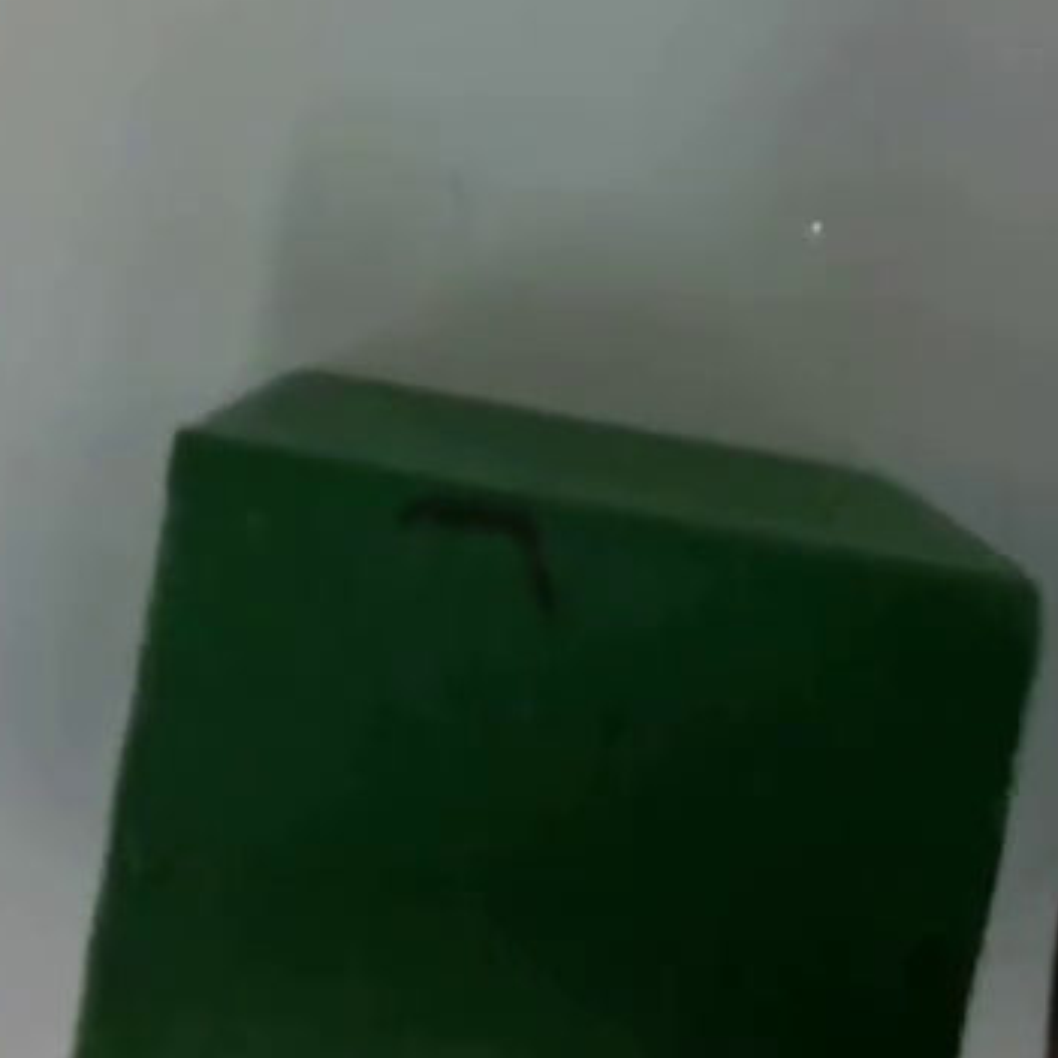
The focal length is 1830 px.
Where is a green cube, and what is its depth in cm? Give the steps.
Location: (553, 794)
Endpoints: (120, 764), (985, 909)
Size in the image = sqrt((985 - 120)**2 + (909 - 764)**2) = 877 px
Real size ~ 4.9 cm
Depth = focal length * real size / size in the image = 1830 * 4.9 / 877 = 10.2 cm
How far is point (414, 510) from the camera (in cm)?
10.2
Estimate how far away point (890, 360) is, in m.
0.150
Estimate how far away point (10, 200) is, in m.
0.153
